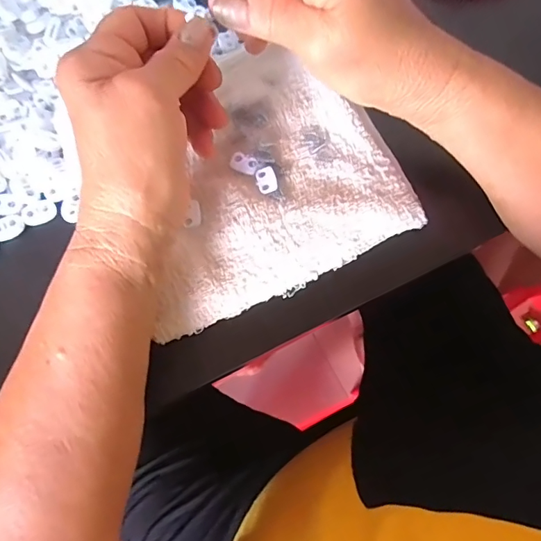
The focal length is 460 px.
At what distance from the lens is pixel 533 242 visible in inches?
11.00

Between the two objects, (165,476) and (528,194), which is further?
(165,476)

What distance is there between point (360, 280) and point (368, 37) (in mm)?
400

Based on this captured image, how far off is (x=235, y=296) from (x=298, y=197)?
0.076m

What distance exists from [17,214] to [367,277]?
410mm

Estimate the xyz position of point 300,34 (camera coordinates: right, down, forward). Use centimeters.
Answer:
(1.4, -11.3, 22.1)

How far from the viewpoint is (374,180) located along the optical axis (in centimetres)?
29.4

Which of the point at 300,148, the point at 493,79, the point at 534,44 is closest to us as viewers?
the point at 493,79

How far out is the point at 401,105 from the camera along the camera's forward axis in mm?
242

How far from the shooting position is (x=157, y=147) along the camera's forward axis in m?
0.212

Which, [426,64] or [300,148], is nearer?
[426,64]

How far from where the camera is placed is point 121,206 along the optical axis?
0.213 meters

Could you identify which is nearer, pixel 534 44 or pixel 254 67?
pixel 254 67

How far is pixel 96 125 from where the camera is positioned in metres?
0.208

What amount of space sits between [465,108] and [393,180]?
2.51 inches

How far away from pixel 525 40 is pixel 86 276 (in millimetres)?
415

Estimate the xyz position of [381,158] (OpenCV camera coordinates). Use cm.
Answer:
(7.3, -7.3, 30.1)

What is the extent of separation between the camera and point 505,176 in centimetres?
26.0

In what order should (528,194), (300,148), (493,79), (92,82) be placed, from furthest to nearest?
(300,148) > (528,194) > (493,79) > (92,82)

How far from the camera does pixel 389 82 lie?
0.755 feet

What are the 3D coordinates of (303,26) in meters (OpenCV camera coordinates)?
(0.015, -0.116, 0.218)

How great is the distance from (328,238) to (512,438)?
261mm

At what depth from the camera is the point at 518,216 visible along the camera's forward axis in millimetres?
272
